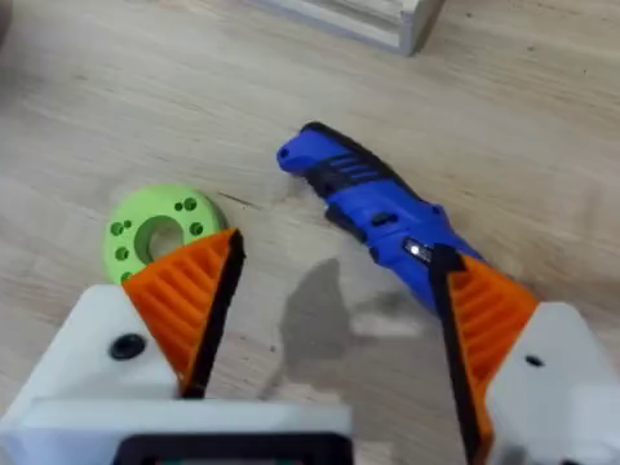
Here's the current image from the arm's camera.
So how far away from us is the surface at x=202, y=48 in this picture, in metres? 0.388
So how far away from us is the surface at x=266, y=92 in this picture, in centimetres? 37.2
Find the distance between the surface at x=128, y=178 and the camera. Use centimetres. 37.6
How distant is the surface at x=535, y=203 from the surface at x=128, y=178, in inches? 12.0
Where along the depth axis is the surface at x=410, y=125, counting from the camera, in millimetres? 349
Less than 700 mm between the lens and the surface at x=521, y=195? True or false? True
